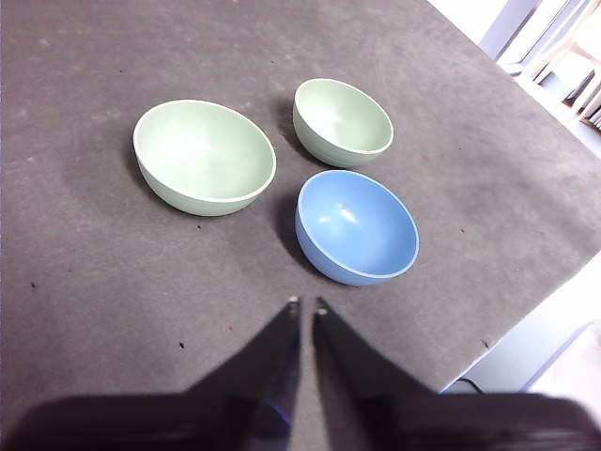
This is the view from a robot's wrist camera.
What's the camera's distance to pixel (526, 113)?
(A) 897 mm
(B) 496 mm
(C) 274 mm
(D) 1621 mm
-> A
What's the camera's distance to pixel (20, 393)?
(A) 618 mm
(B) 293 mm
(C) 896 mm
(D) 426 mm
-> B
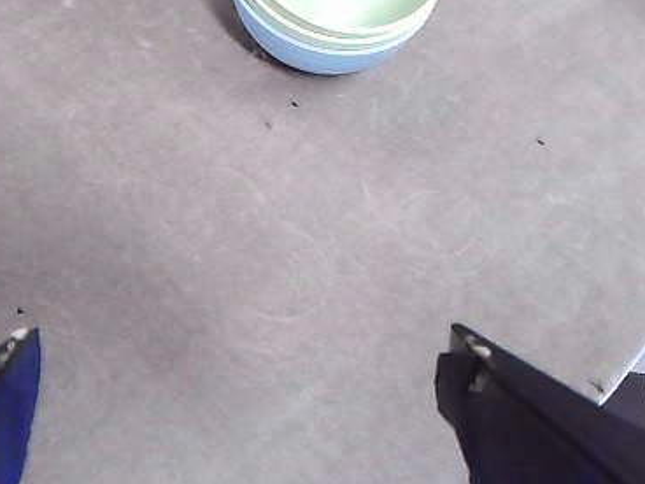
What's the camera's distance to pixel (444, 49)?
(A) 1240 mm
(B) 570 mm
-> B
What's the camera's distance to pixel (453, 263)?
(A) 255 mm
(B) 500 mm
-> B
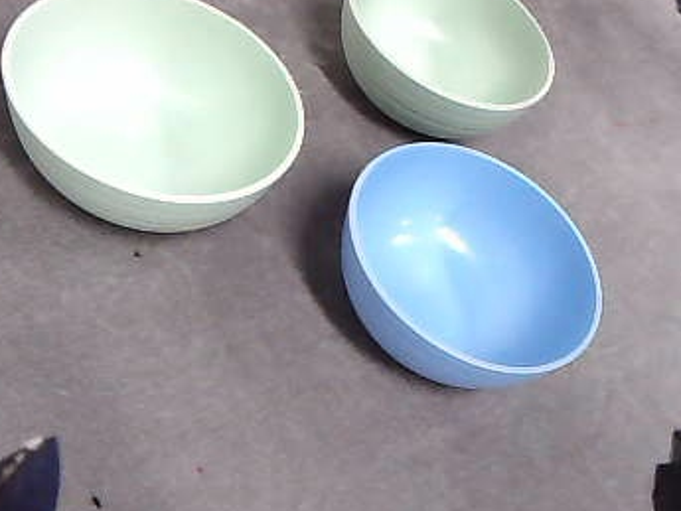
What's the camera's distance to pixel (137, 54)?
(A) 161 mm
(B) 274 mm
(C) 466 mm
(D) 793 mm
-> C
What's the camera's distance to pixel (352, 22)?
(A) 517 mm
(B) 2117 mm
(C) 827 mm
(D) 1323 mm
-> A
